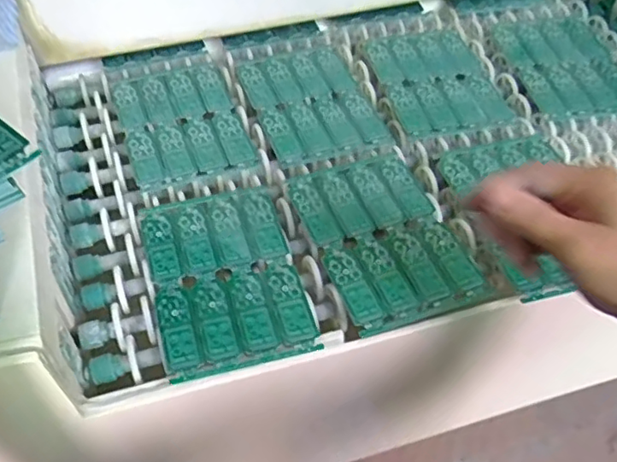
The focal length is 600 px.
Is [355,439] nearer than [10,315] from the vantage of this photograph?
No

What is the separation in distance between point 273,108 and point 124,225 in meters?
0.207

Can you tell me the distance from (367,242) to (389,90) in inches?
8.85

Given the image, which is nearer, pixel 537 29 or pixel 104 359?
pixel 104 359

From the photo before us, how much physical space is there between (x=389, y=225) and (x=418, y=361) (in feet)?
0.737

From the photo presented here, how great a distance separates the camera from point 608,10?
80.9cm

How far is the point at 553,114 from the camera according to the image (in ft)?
2.174

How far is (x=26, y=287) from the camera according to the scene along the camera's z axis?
14.40 inches

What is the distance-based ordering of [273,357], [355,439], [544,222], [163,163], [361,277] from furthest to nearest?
[355,439] → [163,163] → [361,277] → [273,357] → [544,222]

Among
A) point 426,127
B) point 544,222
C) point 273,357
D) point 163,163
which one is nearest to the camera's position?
point 544,222

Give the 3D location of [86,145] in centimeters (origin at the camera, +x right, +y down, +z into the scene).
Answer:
(-23.5, -9.1, 62.0)

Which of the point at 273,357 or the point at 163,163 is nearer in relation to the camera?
the point at 273,357

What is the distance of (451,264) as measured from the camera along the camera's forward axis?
51.8 cm

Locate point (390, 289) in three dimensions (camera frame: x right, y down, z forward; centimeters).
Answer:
(6.7, 4.9, 49.4)

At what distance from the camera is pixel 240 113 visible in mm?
641

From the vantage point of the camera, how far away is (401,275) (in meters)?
0.504

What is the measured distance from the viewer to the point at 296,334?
461mm

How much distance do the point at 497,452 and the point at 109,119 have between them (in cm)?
117.9

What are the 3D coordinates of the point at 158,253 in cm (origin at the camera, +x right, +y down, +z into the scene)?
(-12.9, 1.9, 50.3)

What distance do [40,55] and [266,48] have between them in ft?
0.837

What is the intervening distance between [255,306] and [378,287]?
103 mm

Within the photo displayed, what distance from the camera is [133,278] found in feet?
1.678

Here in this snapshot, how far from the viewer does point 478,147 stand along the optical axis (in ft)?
2.060
